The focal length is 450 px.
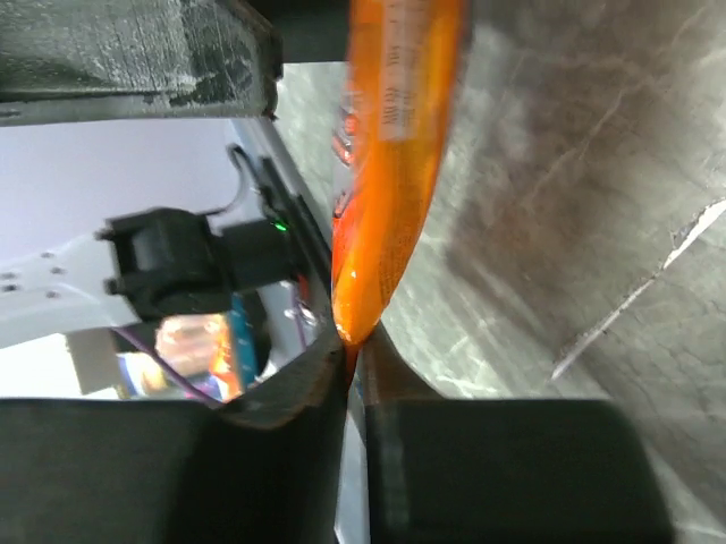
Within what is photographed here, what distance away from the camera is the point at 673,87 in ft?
0.303

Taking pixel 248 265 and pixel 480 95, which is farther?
pixel 248 265

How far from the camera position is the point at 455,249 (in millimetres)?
185

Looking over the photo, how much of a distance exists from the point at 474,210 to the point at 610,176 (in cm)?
5.9

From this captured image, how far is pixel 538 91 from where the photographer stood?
0.409 feet

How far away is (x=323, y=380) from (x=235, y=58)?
0.195 ft

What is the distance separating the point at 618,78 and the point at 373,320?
0.267 feet

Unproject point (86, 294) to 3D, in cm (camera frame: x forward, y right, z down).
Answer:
(32.2, -20.7, 1.8)

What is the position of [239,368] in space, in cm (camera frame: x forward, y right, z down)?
(70.2, -20.8, 15.7)

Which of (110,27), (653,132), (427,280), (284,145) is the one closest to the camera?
(110,27)

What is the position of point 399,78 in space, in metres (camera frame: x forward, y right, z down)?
(0.096, 0.006, -0.041)

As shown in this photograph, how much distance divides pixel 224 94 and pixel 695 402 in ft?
0.401

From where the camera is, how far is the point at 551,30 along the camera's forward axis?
11.5cm

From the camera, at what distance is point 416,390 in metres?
0.083

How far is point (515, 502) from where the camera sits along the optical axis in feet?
0.096

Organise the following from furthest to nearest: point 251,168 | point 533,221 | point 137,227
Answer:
1. point 251,168
2. point 137,227
3. point 533,221

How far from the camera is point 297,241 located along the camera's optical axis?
1.259 ft

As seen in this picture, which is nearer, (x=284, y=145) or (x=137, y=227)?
(x=137, y=227)

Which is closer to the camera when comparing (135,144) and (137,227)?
(137,227)

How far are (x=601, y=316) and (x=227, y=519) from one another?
116 millimetres

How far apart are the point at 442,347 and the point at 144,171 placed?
0.566 metres

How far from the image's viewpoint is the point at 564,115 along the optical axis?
0.119 m

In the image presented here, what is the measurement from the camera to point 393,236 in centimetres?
10.6
